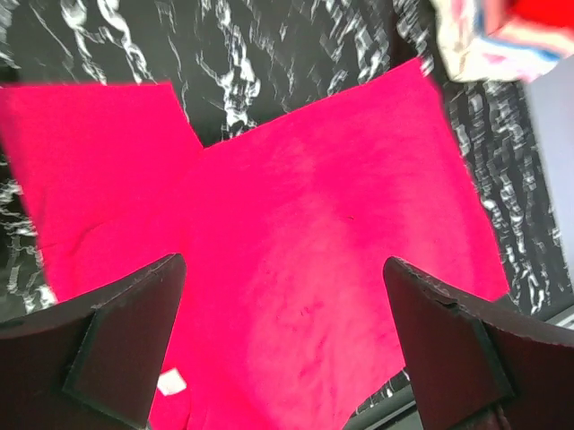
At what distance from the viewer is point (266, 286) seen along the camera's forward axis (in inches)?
17.55

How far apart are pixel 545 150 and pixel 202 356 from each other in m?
0.76

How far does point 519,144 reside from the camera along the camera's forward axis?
678 mm

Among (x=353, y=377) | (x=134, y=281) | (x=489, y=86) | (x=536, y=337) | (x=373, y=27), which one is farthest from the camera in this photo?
(x=489, y=86)

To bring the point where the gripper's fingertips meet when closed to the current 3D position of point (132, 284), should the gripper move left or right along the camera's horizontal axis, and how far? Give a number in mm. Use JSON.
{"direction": "left", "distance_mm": 45}

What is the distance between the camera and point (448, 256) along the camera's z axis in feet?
1.92

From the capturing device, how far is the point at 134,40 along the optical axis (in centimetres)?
42.4

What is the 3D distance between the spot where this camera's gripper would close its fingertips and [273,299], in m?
0.31

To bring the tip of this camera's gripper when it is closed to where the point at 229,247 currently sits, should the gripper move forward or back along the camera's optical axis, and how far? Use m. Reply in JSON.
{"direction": "forward", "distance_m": 0.290}

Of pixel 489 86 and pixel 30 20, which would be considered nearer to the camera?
pixel 30 20

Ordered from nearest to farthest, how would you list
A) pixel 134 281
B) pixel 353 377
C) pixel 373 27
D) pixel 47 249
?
pixel 134 281 < pixel 47 249 < pixel 353 377 < pixel 373 27

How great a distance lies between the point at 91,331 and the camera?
8.0cm

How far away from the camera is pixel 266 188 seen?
0.47 m

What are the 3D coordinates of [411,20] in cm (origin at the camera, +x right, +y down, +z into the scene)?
(21.0, -34.0, 59.3)

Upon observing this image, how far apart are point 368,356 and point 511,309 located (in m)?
0.34

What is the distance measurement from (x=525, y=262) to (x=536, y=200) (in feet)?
0.42

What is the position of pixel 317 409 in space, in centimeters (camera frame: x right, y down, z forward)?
(3.9, 26.1, 47.3)

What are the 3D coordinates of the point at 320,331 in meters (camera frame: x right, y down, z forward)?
(0.044, 0.155, 0.477)

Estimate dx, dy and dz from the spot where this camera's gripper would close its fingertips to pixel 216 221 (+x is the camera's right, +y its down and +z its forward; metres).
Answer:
(-0.088, -0.015, 0.290)

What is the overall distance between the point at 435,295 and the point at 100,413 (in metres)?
0.09

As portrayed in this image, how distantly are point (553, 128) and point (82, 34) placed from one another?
83.4 cm

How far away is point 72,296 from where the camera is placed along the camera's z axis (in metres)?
0.38

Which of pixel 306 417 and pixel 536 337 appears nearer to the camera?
pixel 536 337

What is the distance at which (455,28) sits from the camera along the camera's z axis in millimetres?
586

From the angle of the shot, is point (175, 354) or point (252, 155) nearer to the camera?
point (175, 354)

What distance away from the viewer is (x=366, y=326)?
506mm

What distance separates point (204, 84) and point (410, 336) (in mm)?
425
